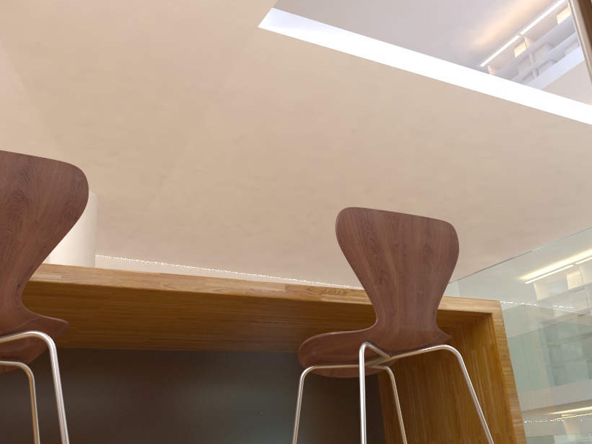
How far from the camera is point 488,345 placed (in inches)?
86.8

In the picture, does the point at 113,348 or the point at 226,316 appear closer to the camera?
the point at 226,316

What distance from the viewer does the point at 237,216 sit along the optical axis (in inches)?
291

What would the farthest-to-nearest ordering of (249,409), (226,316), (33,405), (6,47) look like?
(6,47) > (249,409) > (226,316) > (33,405)

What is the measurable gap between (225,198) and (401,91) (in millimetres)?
2452

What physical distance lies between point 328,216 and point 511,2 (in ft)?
18.4

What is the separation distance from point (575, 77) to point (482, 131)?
3.38 meters

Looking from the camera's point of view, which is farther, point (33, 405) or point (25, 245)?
point (33, 405)

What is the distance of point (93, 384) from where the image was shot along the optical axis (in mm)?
2200

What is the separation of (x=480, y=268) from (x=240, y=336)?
7554mm

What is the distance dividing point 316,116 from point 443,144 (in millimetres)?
1318

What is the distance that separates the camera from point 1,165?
3.94 feet

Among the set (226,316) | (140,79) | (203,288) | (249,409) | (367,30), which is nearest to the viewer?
(203,288)

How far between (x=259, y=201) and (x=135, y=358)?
484 centimetres

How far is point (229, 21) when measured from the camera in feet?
15.0

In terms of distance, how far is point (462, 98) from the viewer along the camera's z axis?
17.8 ft

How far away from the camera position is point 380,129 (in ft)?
19.2

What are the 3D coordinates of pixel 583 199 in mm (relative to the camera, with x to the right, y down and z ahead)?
(3277, -254, 7195)

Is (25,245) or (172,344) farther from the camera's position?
(172,344)

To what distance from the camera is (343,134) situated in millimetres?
5956

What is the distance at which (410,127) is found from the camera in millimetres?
5844

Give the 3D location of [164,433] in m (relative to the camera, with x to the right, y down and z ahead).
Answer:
(-0.46, 0.75, 2.25)

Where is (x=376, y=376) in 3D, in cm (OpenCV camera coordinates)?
(35, 67, 275)
